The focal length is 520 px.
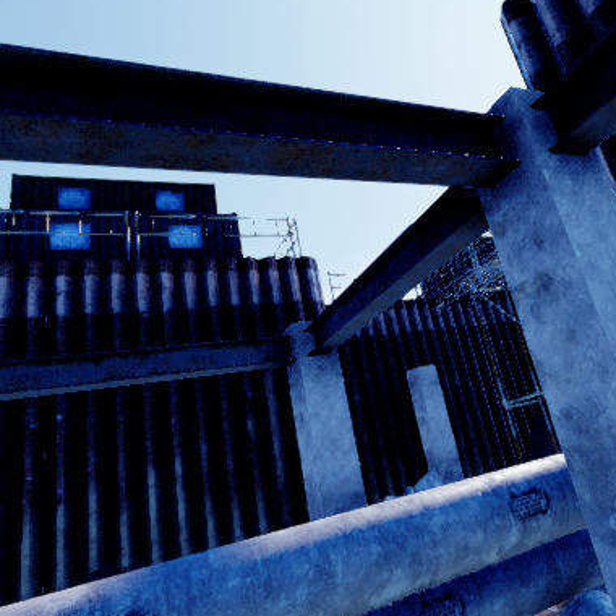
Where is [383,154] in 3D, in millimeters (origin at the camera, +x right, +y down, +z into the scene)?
(440, -886, 2881)

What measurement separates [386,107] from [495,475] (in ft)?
11.3

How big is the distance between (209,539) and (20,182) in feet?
41.4

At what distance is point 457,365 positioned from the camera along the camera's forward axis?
1882cm

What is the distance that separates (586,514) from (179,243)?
542 inches

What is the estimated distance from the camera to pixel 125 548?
10336 millimetres

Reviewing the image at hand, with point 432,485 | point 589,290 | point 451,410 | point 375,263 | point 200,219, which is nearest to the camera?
point 589,290

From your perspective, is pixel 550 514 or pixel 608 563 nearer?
pixel 608 563

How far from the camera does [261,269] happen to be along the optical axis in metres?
13.2

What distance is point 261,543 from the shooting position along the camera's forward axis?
392cm

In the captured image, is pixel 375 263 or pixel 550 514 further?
pixel 375 263

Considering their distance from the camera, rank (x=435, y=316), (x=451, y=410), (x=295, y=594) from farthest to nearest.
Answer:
1. (x=435, y=316)
2. (x=451, y=410)
3. (x=295, y=594)

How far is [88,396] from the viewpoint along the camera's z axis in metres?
11.0

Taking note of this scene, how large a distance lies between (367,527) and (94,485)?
26.0 ft

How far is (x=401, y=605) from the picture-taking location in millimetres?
4512

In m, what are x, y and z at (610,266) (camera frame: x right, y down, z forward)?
(1.85, -0.25, 2.94)

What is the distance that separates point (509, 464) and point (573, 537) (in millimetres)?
13951

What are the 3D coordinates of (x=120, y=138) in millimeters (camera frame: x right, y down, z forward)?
(-843, -789, 2456)

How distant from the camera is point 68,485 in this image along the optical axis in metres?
10.5

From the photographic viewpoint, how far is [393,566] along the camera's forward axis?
395 cm

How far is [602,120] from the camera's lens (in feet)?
9.36

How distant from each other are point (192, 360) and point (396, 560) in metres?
4.20

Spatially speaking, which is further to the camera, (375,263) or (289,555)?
(375,263)
